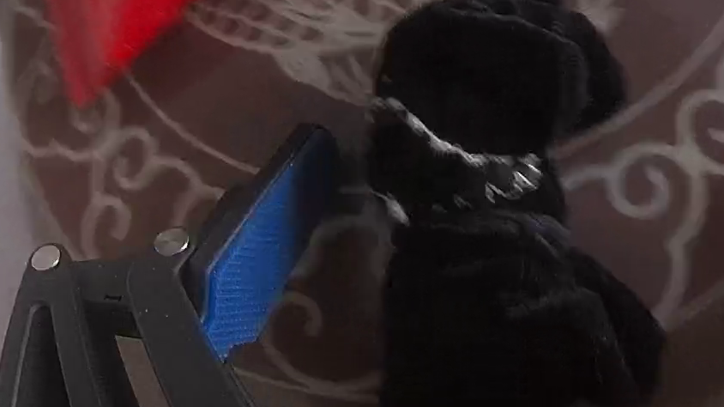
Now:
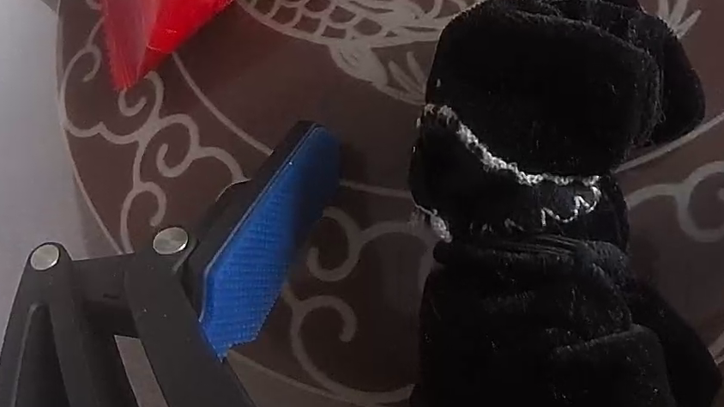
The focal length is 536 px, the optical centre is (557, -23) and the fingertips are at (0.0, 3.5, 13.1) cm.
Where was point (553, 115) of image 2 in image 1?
[492, 102]
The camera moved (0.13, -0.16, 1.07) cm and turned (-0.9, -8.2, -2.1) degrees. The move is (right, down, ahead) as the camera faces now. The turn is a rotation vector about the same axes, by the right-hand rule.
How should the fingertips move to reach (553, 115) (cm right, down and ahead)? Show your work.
Match in image 1: (492, 102)
Lens distortion: small
Without the rotation = (492, 102) rotated by (0.9, 8.2, 2.1) degrees = (565, 91)
Parallax in y = 91 − 115 = -24 px
Pixels from centre = 91 − (-23) = 114 px
Depth = (focal length × move down − pixels from centre × move ahead) ÷ parallax = (536 × (-0.16) − 114 × 1.07) ÷ (-24) = (-85.76 − 121.98) ÷ (-24) = -207.74 ÷ (-24) = 8.7 cm
Right of the camera = (x − centre x) × depth ÷ focal length = (553 − 557) × 8.7 ÷ 536 = -0.1 cm
Down from the camera = (y − centre y) × depth ÷ focal length = (115 − (-23)) × 8.7 ÷ 536 = 2.2 cm
From the fingertips = (right, down, depth) − fingertips = (-0.1, 2.2, 8.7) − (0.0, 3.5, 13.1) = (-0.1, -1.3, -4.4) cm
Between the fingers? no
